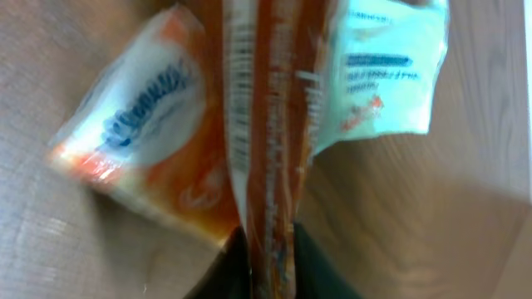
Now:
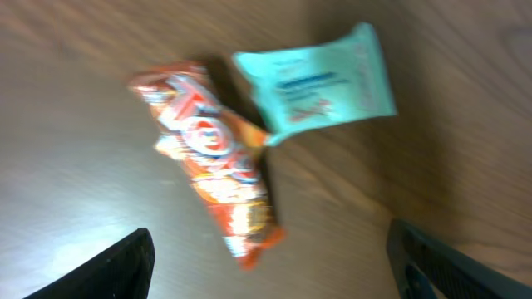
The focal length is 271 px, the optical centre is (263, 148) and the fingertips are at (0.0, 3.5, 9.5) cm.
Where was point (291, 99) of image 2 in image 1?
[350, 87]
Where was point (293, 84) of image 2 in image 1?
[359, 61]
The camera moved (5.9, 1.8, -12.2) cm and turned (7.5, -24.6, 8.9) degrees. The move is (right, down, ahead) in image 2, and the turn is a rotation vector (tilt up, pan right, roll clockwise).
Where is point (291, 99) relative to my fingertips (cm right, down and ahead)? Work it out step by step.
Match in image 1: (350, 87)
Lens distortion: small
Without the rotation = (350, 87) rotated by (-7.5, 24.6, -8.9) degrees = (493, 86)
Parallax in x = 493 − 291 = 202 px
Pixels from centre = 493 − 263 = 230 px
Depth = (focal length × move right − pixels from centre × move ahead) / parallax = (271 × 5.9 − 230 × (-12.2)) / 202 = (1598.9 − (-2806)) / 202 = 4404.9 / 202 = 21.8 cm
Right of the camera = (x − centre x) × depth / focal length = (291 − 263) × 21.8 / 271 = 2.3 cm
Down from the camera = (y − centre y) × depth / focal length = (99 − 148) × 21.8 / 271 = -3.9 cm
From the fingertips = (right, down, depth) − fingertips = (2.3, -3.9, 21.8) − (0.0, 3.5, 9.5) = (2.3, -7.4, 12.3) cm
Between the fingers? no
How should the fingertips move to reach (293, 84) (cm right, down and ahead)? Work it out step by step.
Match in image 1: (359, 61)
Lens distortion: small
Without the rotation = (359, 61) rotated by (-7.5, 24.6, -8.9) degrees = (498, 53)
Parallax in x = 498 − 293 = 205 px
Pixels from centre = 498 − 263 = 235 px
Depth = (focal length × move right − pixels from centre × move ahead) / parallax = (271 × 5.9 − 235 × (-12.2)) / 205 = (1598.9 − (-2867)) / 205 = 4465.9 / 205 = 21.8 cm
Right of the camera = (x − centre x) × depth / focal length = (293 − 263) × 21.8 / 271 = 2.4 cm
Down from the camera = (y − centre y) × depth / focal length = (84 − 148) × 21.8 / 271 = -5.1 cm
From the fingertips = (right, down, depth) − fingertips = (2.4, -5.1, 21.8) − (0.0, 3.5, 9.5) = (2.4, -8.6, 12.3) cm
Between the fingers? no
